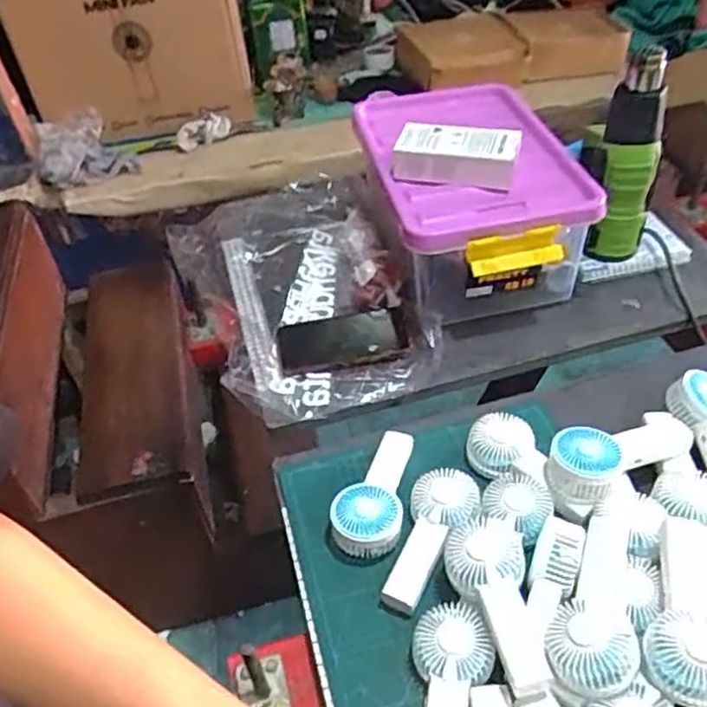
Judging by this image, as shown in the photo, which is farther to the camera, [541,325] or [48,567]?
[541,325]

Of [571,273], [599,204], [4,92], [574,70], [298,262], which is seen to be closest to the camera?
[599,204]

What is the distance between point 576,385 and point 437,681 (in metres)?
0.39

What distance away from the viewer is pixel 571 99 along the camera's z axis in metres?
1.81

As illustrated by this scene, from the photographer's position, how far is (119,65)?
5.422 ft

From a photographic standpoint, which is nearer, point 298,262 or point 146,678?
point 146,678

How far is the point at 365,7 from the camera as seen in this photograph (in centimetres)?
253.6

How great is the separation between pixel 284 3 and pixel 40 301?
1.05 m

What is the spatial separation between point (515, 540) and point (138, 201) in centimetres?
135.6

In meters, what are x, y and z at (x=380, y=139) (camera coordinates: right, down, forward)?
(0.037, -0.290, 0.929)

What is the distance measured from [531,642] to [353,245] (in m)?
0.62

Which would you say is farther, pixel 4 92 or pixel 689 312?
pixel 4 92

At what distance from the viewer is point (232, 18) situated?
1733 mm

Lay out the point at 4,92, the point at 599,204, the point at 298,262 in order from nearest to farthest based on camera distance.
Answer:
the point at 599,204 < the point at 298,262 < the point at 4,92

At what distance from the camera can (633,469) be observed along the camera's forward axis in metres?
0.64

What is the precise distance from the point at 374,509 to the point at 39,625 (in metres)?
0.32

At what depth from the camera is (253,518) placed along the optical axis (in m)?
1.77

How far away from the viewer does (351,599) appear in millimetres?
611

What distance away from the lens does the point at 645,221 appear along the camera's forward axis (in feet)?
2.93

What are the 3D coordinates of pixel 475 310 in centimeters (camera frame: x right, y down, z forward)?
(15.5, -5.5, 87.5)

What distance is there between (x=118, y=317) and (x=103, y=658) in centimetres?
143.6

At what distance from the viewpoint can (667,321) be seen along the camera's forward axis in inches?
33.47

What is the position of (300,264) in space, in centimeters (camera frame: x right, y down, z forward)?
(-7.7, -12.8, 98.5)
